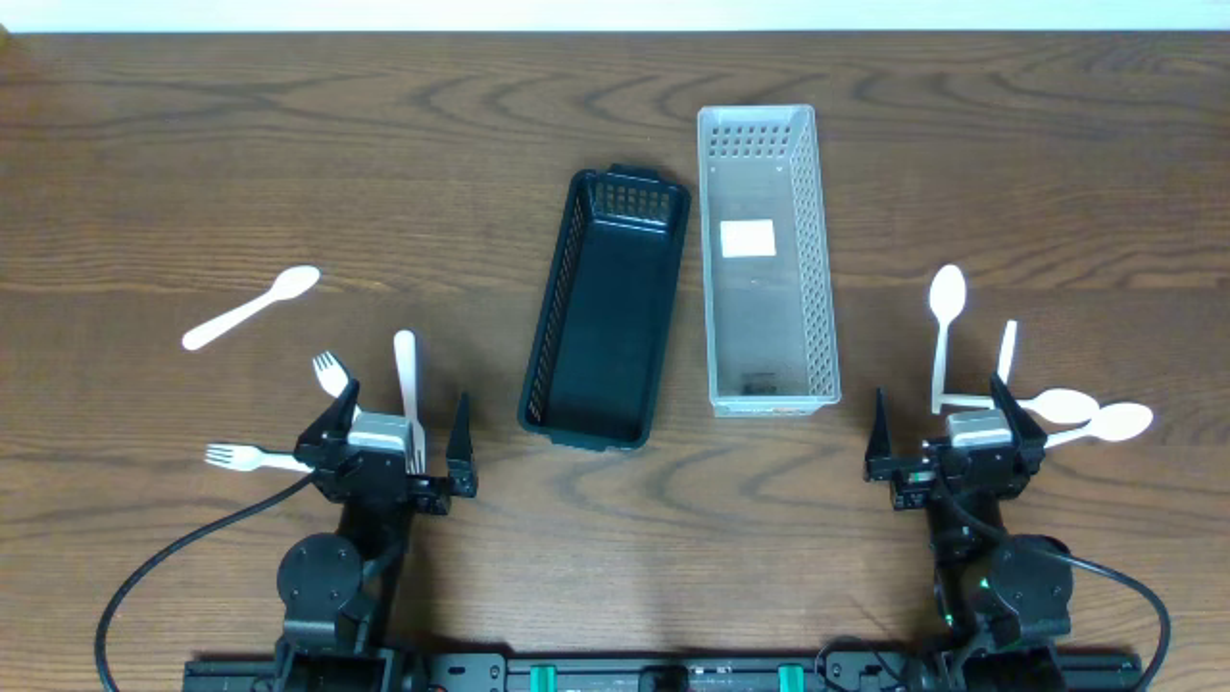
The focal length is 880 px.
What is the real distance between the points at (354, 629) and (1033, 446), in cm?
53.5
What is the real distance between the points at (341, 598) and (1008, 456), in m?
0.545
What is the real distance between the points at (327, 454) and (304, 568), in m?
0.119
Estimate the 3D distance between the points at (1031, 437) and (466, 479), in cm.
45.1
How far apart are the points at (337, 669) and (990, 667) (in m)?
0.479
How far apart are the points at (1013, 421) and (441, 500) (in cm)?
46.3
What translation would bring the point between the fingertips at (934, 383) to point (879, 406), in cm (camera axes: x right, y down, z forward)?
-5.2, 1.9, -1.3
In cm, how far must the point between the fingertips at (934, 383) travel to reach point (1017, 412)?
7.2
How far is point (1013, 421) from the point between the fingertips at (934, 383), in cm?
7.4
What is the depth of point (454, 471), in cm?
70.7
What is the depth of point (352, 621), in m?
0.612
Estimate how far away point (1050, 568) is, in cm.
59.4
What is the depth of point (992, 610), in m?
0.611
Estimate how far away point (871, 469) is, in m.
0.712
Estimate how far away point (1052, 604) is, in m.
0.584
